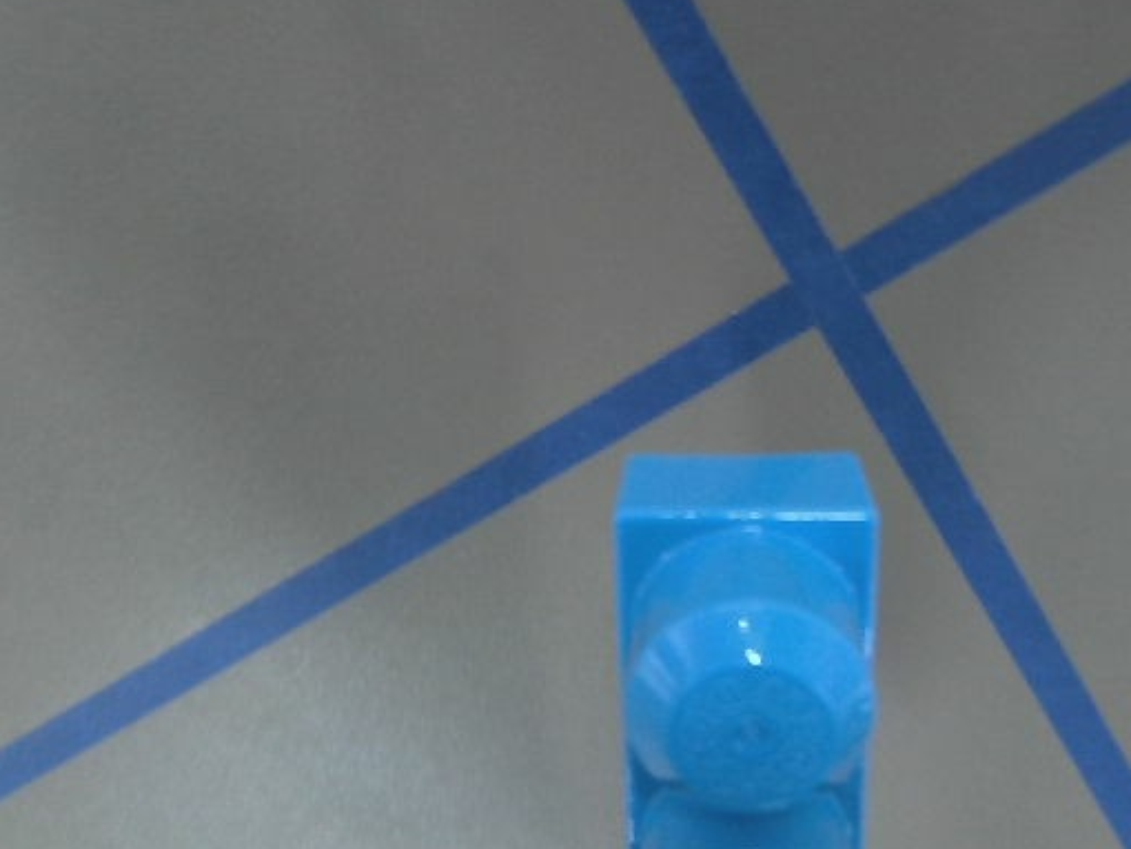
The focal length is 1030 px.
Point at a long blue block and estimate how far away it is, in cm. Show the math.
Position in the image: (746, 683)
Edges: (622, 672), (874, 672)
Size in pixels = 874 - 622 = 252 px
True size ≈ 3.1 cm
Distance = focal length * true size / size in pixels = 1030 * 3.1 / 252 = 12.7 cm
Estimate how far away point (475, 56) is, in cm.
18.4
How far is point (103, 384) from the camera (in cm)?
20.3
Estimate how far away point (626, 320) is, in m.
0.20
